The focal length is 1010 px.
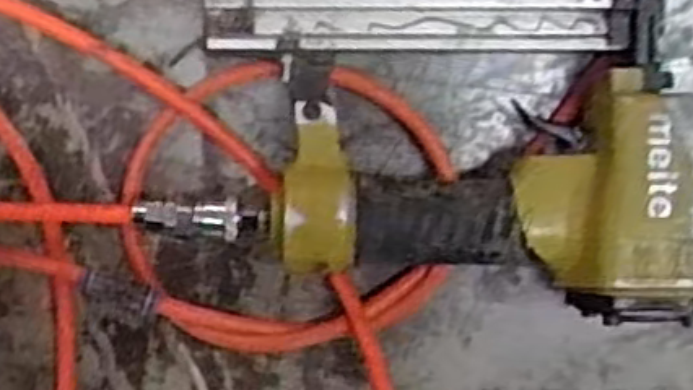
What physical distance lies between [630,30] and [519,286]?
0.138 m

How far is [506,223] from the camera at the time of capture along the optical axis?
45.9 centimetres

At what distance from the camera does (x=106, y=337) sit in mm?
512

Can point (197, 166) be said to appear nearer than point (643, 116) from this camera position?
No

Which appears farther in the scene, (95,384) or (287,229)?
(95,384)

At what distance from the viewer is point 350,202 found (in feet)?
1.485

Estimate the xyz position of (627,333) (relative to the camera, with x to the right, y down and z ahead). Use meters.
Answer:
(0.143, 0.071, 0.525)

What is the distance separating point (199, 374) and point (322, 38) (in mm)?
182

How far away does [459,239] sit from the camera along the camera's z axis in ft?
1.511

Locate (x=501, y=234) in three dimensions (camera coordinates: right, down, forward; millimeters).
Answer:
(70, 18, 458)

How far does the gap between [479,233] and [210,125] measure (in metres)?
0.141

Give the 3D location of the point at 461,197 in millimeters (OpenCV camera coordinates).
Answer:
(52, 1, 461)

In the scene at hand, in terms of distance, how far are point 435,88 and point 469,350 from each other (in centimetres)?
13.4

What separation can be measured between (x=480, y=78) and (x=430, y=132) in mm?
37

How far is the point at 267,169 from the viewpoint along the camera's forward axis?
49.3 centimetres

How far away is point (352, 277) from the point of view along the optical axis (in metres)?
0.504

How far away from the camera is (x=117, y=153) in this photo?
0.500 meters

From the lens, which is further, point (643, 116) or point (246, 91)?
point (246, 91)

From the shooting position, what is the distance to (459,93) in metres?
0.505

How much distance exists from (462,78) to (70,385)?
0.820 feet

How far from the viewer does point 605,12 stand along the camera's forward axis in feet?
1.538
